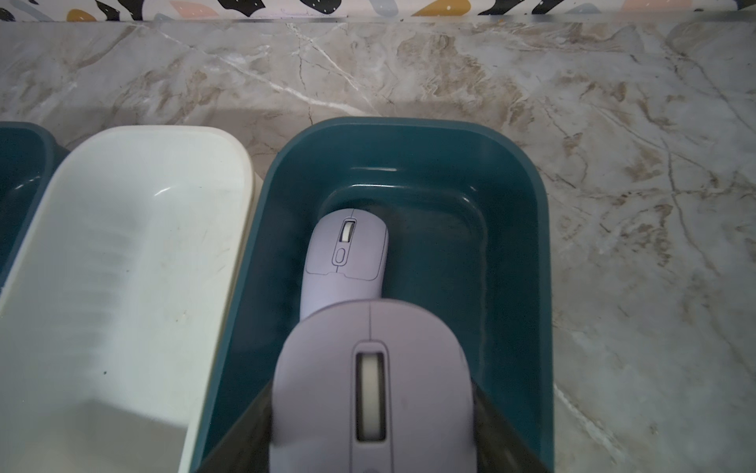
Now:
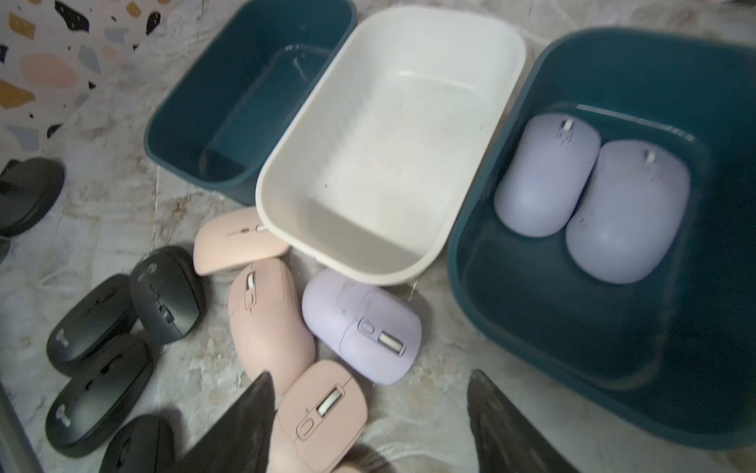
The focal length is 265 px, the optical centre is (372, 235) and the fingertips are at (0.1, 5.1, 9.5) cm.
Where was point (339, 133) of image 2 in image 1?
[104, 295]
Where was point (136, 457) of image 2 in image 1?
out of view
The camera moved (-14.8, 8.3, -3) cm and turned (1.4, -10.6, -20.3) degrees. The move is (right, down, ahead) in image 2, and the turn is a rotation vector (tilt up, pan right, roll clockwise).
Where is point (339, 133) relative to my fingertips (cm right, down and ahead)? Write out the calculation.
Same point in image 1: (104, 295)
Lens distortion: small
Without the rotation = (104, 295) rotated by (-1.4, 10.6, 20.3) degrees = (183, 217)
Disparity in x = 183 - 339 = -156 px
Pixels from centre = 183 - 372 = -189 px
Depth = (focal length * move right - pixels from centre * move ahead) / disparity = (265 * (-14.8) - (-189) * (-3)) / (-156) = (-3922 - 567) / (-156) = -4489 / (-156) = 28.8 cm
Right of the camera ~ -3.6 cm
Down from the camera ~ -10.3 cm
From the fingertips = (right, down, depth) - fingertips = (-3.6, -10.3, 28.8) - (0.1, 5.1, 9.5) = (-3.7, -15.4, 19.3) cm
Would closing now pinch that exact spot? no
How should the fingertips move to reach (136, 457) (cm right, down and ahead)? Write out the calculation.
Same point in image 1: out of view, so can't triangulate
Estimated depth ~ 20.7 cm
Right of the camera ~ -18.5 cm
Down from the camera ~ 16.2 cm
From the fingertips = (right, down, depth) - fingertips = (-18.5, 16.2, 20.7) - (0.1, 5.1, 9.5) = (-18.6, 11.1, 11.2) cm
Would closing now pinch that exact spot? no
